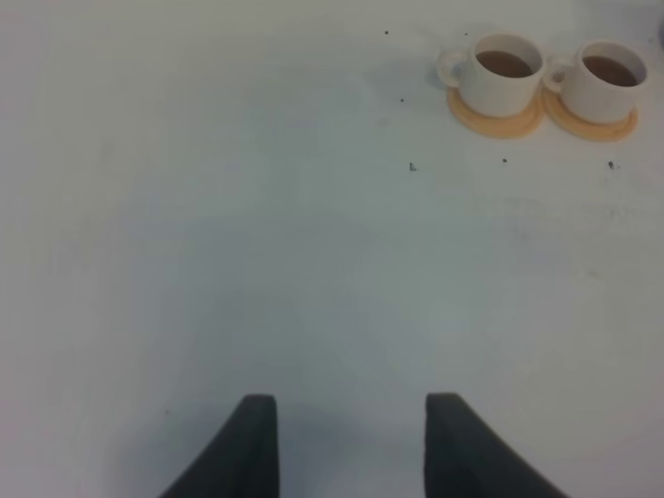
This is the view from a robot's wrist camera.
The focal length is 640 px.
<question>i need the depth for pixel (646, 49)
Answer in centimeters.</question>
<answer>54.9 centimetres</answer>
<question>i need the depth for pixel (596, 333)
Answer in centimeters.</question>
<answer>37.3 centimetres</answer>
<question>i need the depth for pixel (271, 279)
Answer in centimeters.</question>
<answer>37.5 centimetres</answer>
